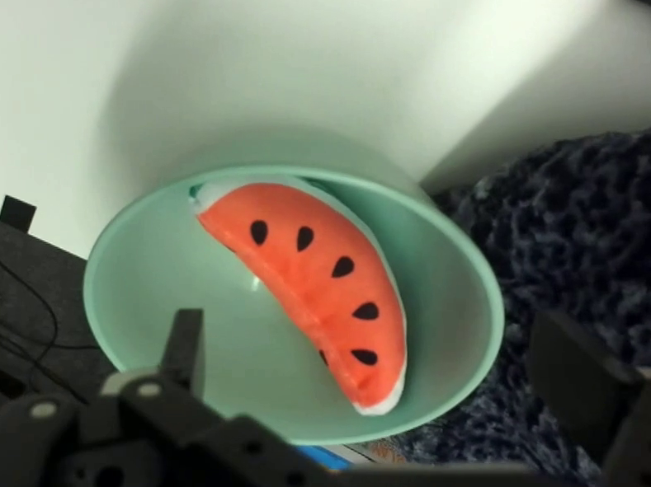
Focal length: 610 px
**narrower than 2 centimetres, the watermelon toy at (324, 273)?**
no

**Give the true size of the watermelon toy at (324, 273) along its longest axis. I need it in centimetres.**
11.0

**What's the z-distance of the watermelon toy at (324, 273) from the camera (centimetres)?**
26.4

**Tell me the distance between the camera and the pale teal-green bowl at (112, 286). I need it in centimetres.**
25.4

